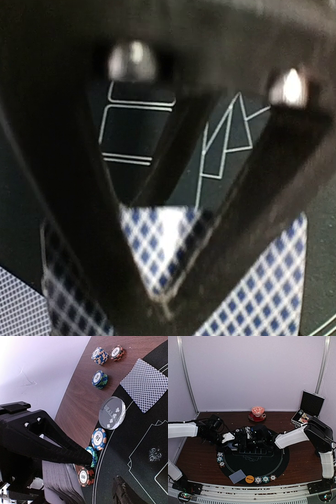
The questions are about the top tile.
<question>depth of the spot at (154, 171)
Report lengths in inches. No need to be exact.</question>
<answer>4 in.</answer>
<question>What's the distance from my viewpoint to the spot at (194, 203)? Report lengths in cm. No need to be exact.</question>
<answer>18 cm.</answer>
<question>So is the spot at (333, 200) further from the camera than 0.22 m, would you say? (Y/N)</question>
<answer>N.</answer>
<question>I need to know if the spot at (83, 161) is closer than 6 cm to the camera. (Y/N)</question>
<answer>Y.</answer>
